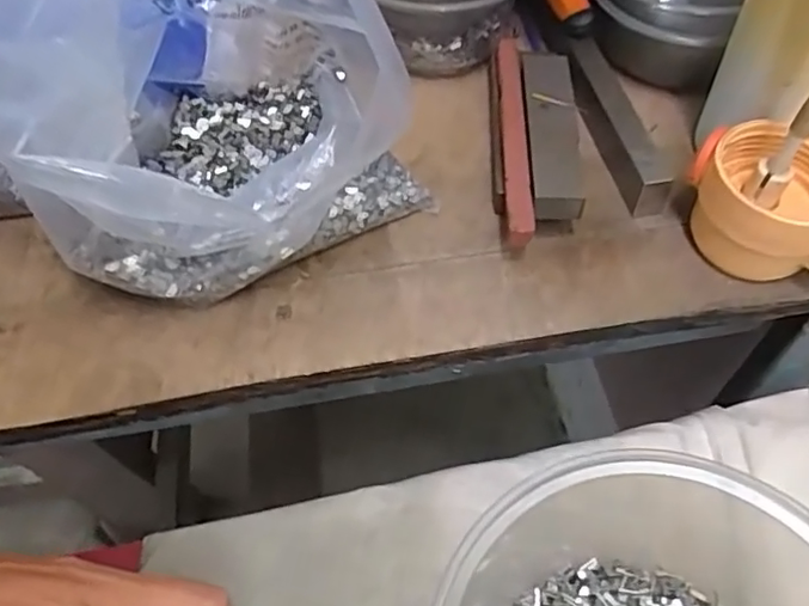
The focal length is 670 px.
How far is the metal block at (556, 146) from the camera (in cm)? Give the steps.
Endpoints: (545, 53), (560, 219)
Physical span ≈ 8.8 cm
Apparent span = √((560 − 545)² + (219 − 53)²) = 167 px
Distance = focal length × physical span ÷ apparent span = 670 × 8.8 ÷ 167 = 35.3 cm
